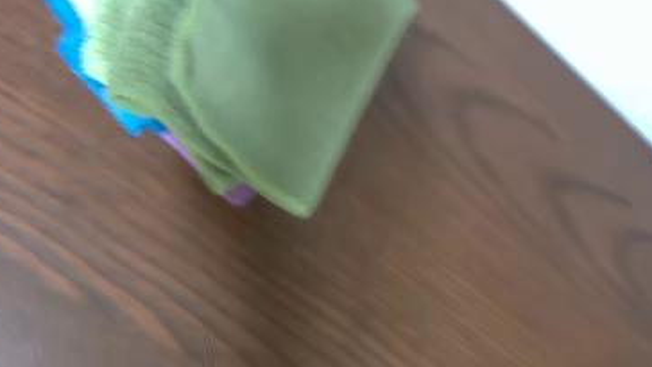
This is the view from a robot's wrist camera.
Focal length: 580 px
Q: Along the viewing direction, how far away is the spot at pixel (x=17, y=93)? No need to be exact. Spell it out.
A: thirty-one centimetres
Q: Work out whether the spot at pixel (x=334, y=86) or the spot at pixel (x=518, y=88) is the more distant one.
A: the spot at pixel (x=518, y=88)
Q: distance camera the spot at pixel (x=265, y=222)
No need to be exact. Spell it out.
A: thirty-six centimetres
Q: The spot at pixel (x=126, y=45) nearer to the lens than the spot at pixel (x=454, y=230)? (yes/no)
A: yes
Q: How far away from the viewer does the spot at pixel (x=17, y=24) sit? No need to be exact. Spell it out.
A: thirty-one centimetres
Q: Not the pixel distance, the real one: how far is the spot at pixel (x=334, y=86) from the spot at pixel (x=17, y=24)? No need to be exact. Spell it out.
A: seventeen centimetres
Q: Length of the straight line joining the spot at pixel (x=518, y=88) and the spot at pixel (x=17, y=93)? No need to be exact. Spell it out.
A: thirty-six centimetres
